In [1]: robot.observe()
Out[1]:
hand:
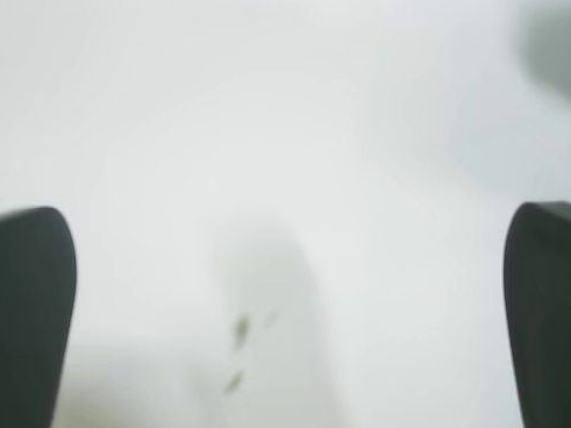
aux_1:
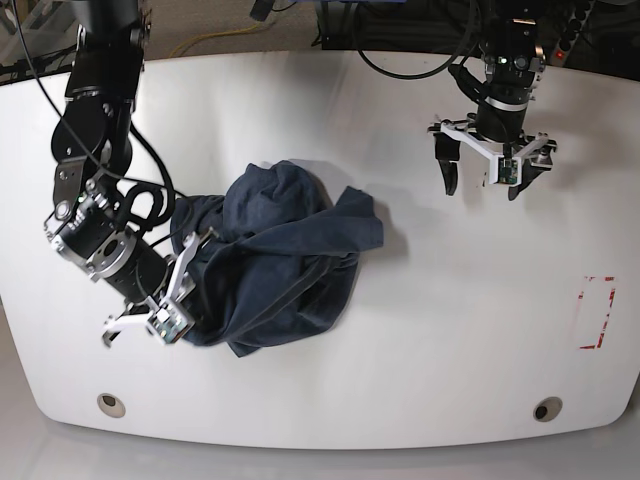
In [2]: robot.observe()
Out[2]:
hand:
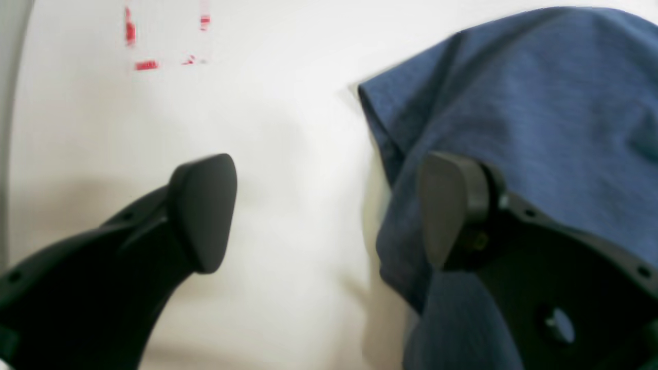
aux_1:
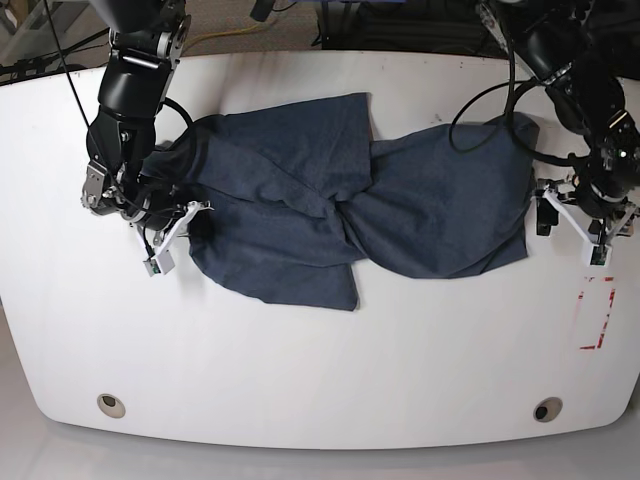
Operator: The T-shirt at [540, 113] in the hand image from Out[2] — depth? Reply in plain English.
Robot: 7.5 inches, roughly.
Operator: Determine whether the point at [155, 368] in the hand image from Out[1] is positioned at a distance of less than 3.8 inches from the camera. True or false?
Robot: false
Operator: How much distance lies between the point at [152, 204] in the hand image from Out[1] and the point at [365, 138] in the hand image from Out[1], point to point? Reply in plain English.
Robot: Around 3.2 inches, point to point.
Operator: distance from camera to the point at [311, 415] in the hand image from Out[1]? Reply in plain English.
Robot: Around 7.5 inches.
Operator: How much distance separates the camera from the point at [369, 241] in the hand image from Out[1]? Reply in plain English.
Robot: I'd say 8.5 inches.
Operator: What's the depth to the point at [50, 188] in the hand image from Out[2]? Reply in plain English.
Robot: Depth: 10.8 inches.
